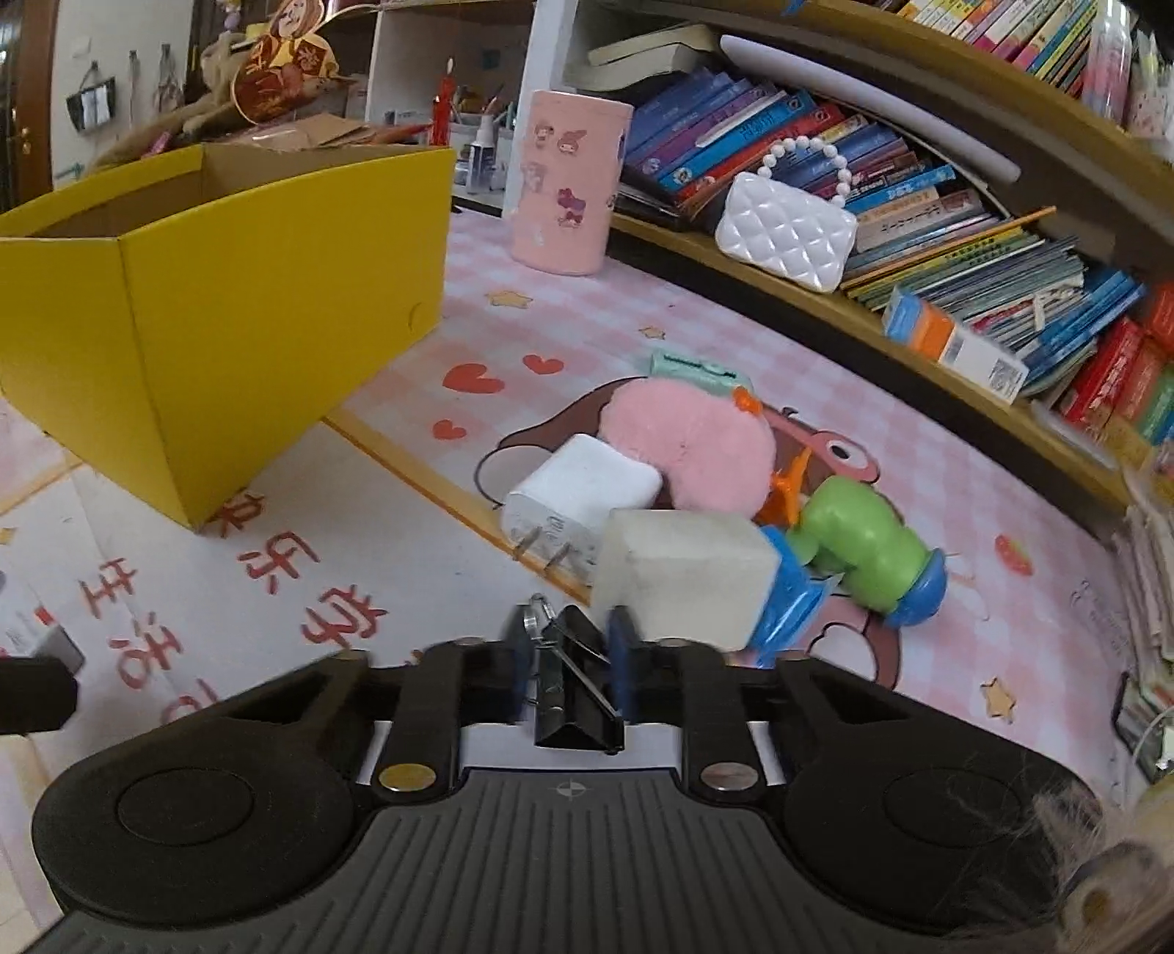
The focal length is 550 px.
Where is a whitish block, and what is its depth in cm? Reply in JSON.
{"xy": [683, 580], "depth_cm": 14.5}
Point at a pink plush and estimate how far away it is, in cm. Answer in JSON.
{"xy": [690, 441], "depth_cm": 21.3}
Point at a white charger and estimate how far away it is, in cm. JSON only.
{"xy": [580, 492], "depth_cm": 19.9}
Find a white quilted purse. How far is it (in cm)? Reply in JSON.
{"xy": [786, 228], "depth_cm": 42.4}
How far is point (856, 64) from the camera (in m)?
0.37
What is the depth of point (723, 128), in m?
0.46
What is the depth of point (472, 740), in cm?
14.0
